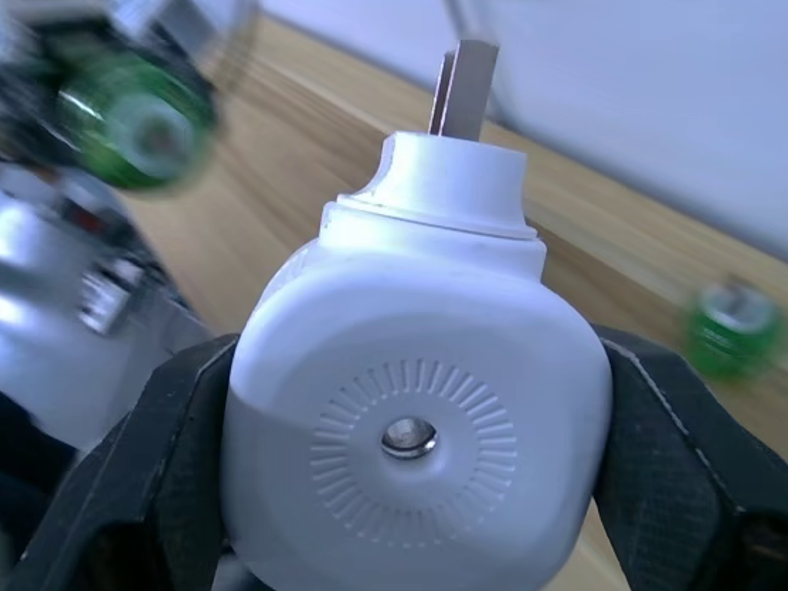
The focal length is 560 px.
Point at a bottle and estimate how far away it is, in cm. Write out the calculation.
Position in the image: (421, 394)
Opposite edges: (240, 341), (608, 415)
Span in pixels = sqrt((608 - 240)**2 + (415 - 341)**2) = 375 px
Real span ~ 5.4 cm
Distance from the camera = focal length * real span / span in pixels = 560 * 5.4 / 375 = 8.1 cm
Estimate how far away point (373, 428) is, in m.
0.078
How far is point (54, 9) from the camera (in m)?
0.200
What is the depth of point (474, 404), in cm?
7.8
